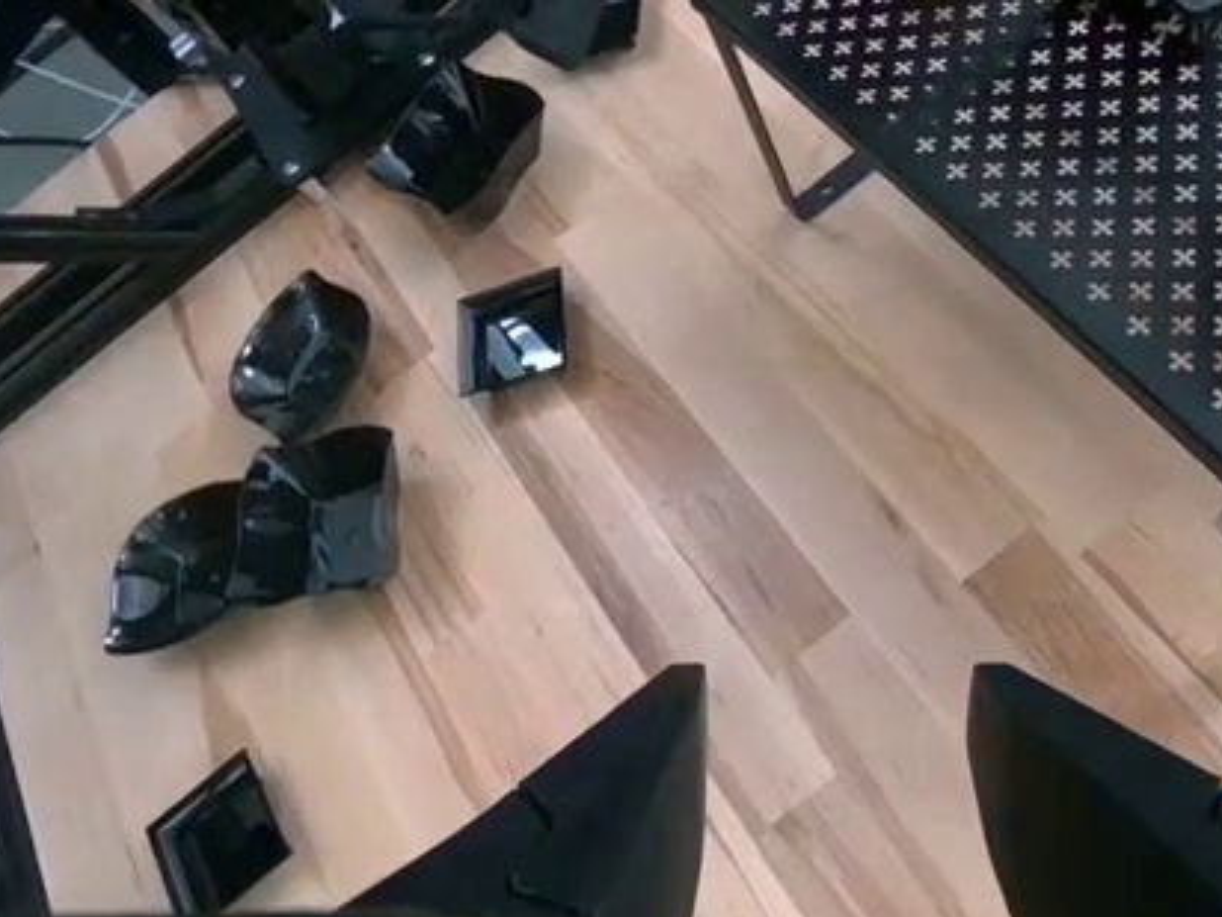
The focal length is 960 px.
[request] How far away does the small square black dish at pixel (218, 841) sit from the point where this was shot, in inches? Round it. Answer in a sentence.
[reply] The camera sees the small square black dish at pixel (218, 841) at a depth of 18 inches.
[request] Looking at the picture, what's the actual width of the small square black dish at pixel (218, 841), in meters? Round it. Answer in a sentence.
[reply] Side to side, the width of the small square black dish at pixel (218, 841) is about 0.06 meters.
